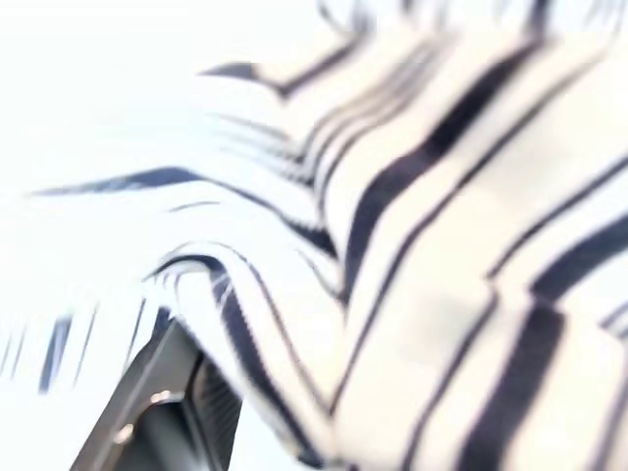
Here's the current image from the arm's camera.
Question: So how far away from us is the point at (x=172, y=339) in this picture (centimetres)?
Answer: 6.2 centimeters.

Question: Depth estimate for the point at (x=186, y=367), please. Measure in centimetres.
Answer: 5.7 centimeters.

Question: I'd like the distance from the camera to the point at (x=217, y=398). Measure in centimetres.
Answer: 6.3 centimeters.

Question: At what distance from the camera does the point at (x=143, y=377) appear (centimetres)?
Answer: 5.6 centimeters.

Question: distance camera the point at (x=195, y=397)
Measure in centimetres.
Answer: 5.6 centimeters.

